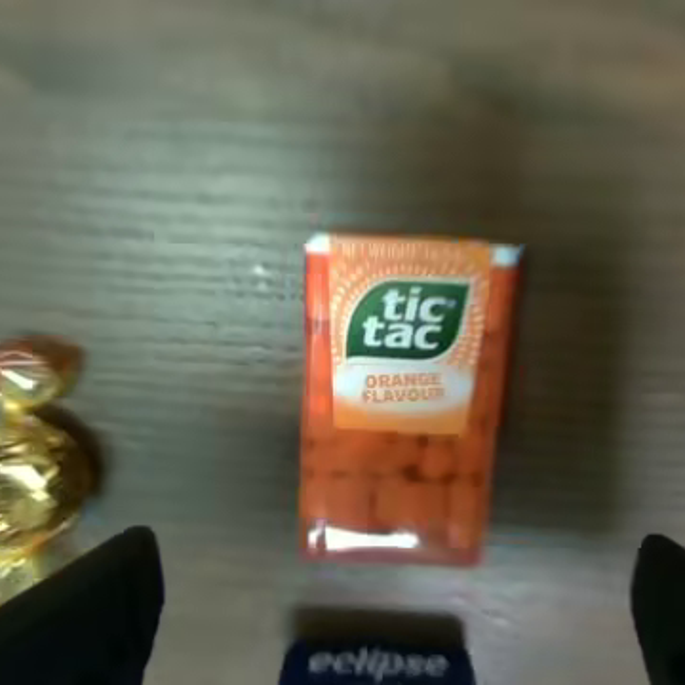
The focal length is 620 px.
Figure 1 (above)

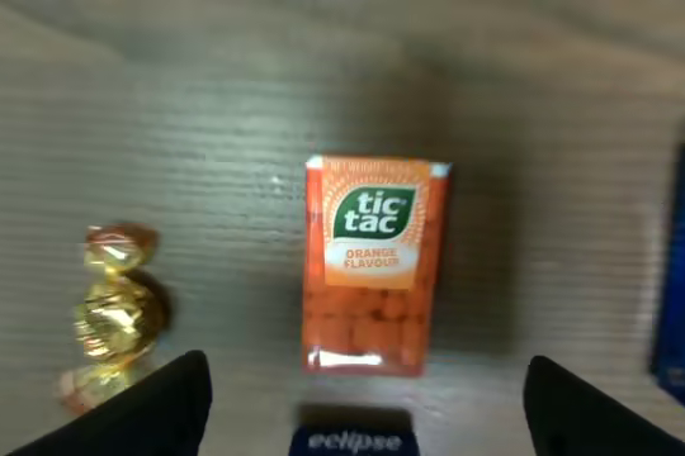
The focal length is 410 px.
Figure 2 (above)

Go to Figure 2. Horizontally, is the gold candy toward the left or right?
Left
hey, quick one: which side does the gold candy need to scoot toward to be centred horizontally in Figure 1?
Right
